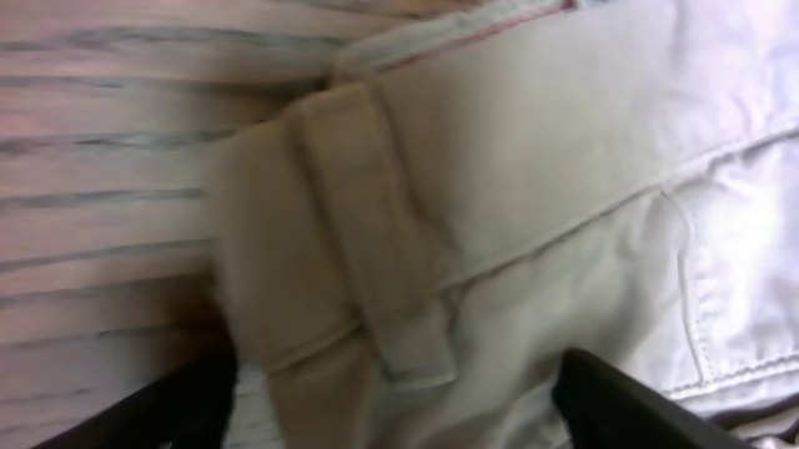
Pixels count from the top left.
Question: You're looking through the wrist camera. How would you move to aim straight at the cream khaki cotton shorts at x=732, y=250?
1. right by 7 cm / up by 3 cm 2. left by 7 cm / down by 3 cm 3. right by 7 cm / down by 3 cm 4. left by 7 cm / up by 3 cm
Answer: 1. right by 7 cm / up by 3 cm

